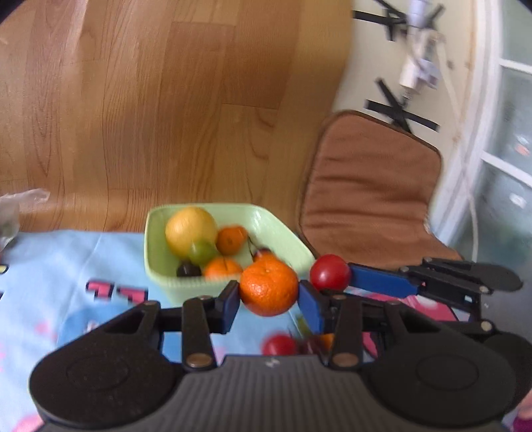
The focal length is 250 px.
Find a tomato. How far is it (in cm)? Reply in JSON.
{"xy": [330, 272], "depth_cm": 16.4}
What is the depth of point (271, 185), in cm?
41.7
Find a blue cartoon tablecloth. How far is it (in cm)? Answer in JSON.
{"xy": [66, 266], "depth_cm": 22.6}
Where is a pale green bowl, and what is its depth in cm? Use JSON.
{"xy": [159, 279], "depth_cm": 18.6}
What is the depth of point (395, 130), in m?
0.407
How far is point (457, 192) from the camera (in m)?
0.508
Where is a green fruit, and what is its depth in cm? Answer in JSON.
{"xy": [201, 252], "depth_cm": 24.7}
